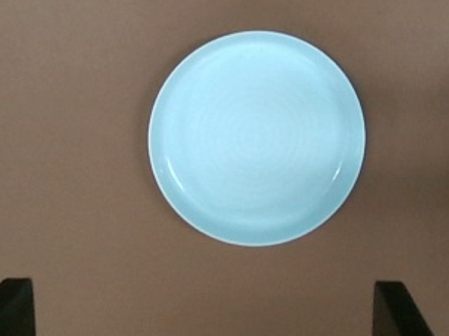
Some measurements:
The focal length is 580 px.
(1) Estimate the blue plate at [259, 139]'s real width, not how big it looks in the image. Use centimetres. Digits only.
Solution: 18.7
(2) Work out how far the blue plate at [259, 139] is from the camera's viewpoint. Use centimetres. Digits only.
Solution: 50.8
